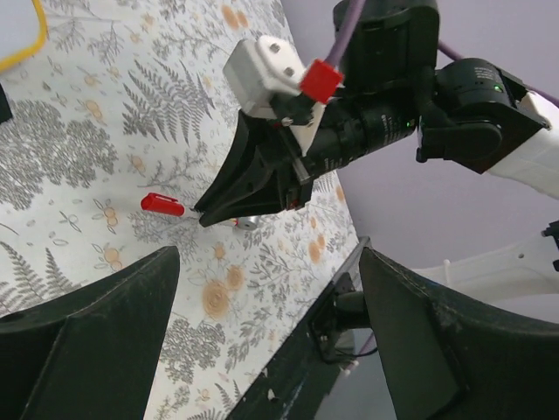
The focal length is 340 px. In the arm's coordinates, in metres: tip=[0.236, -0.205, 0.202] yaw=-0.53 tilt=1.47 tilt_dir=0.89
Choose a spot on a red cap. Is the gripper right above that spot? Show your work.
Red cap: at (155, 203)
Spot straight below the gripper: (53, 308)
Gap right in the image ≈ 0.022 m
Gap up in the image ≈ 0.077 m
Image right, in the arm's axes = (cos(yaw), sin(yaw)) = (cos(-0.53), sin(-0.53)) = (0.863, -0.506)
Image up, in the arm's axes = (-sin(yaw), cos(yaw)) = (0.506, 0.863)
Move = gap right · image right + gap up · image up = 0.022 · (0.863, -0.506) + 0.077 · (0.506, 0.863) = (0.058, 0.055) m
New position = tip + move = (0.236, -0.205) + (0.058, 0.055) = (0.294, -0.150) m
Length of the move = √(0.058² + 0.055²) = 0.080 m
Lined up (within 0.02 m)? 0.080 ≥ 0.02, so no
